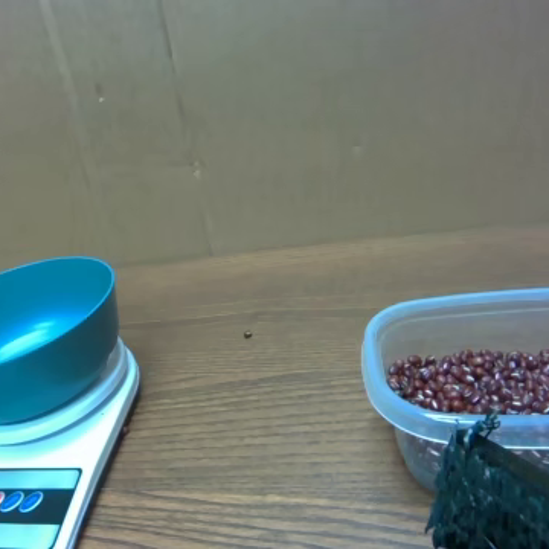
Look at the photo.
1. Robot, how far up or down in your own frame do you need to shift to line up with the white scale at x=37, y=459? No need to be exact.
Approximately 19 centimetres down.
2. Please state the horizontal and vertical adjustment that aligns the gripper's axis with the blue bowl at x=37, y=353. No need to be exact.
To line the gripper up with the blue bowl at x=37, y=353 in its own frame, it should move 11 centimetres to the left and 11 centimetres down.
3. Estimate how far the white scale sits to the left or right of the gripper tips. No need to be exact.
Just about 12 centimetres to the left.
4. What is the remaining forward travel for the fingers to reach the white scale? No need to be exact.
Roughly 18 centimetres.
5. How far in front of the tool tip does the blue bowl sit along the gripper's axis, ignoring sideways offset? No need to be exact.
Something like 20 centimetres.
